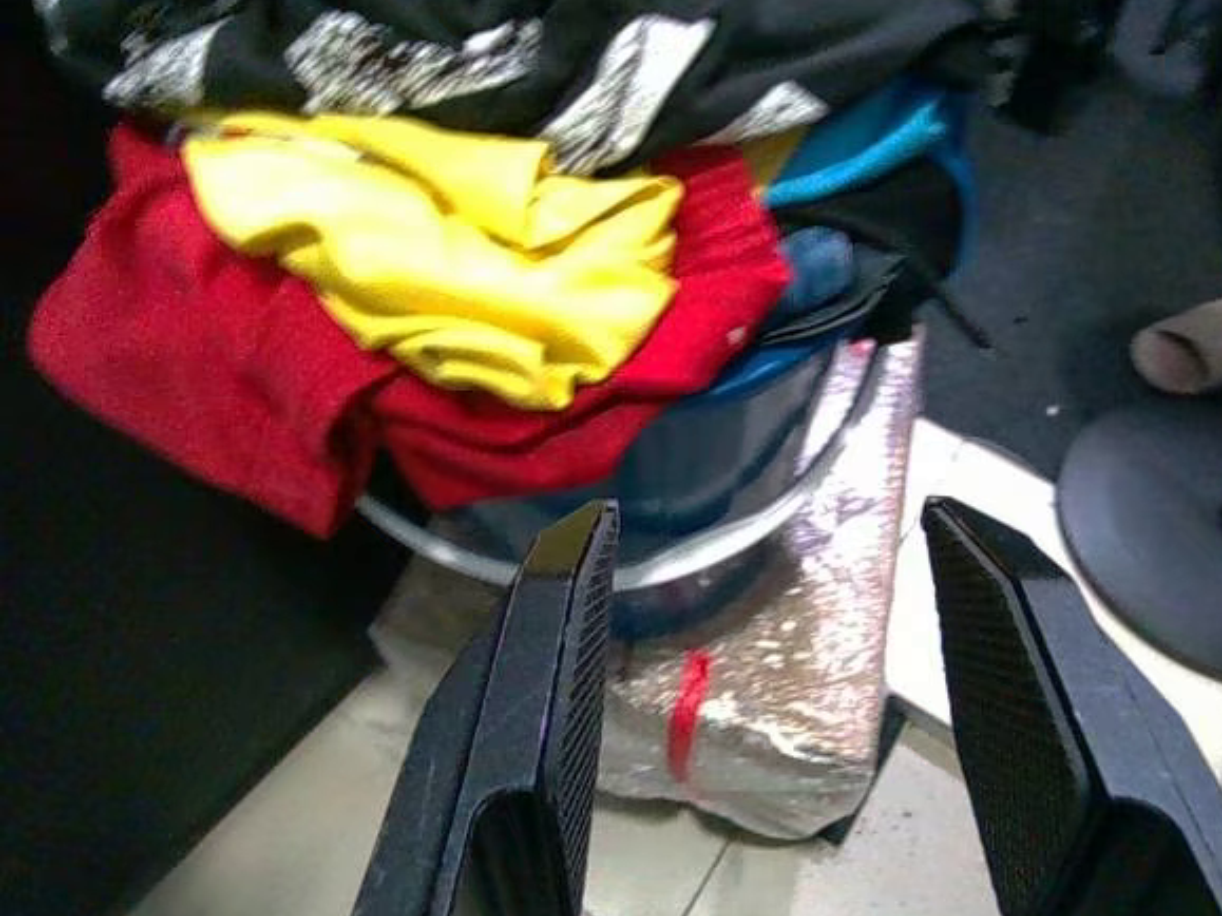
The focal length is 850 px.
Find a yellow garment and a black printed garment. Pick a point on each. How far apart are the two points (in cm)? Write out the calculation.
Yellow garment: at (503, 275), depth ≈ 26.6 cm
Black printed garment: at (621, 43), depth ≈ 28.1 cm
Offset in the image plane ≈ 8.8 cm
Depth offset = 28.1 − 26.6 = 1.5 cm
Total distance = √(offset in the image plane² + depth offset²) = √(8.8² + 1.5²) = 8.9 cm
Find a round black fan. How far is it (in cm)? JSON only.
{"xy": [1204, 513], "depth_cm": 84.0}
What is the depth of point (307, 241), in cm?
26.7
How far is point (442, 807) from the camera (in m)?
0.07
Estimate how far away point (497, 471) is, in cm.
27.8
